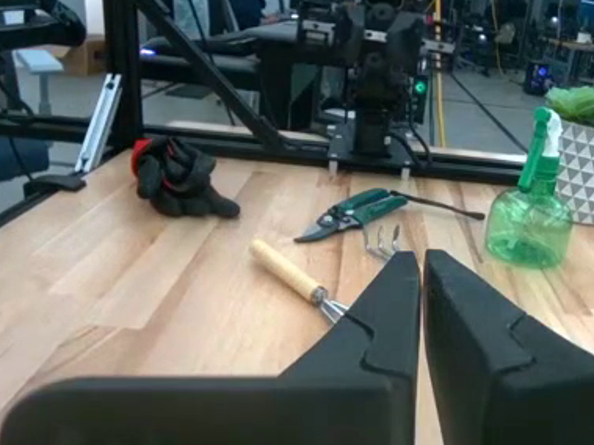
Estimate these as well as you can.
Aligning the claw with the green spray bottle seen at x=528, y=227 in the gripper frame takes 14.4 cm to the right and 16.2 cm down.
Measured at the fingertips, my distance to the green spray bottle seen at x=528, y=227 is 42.4 cm.
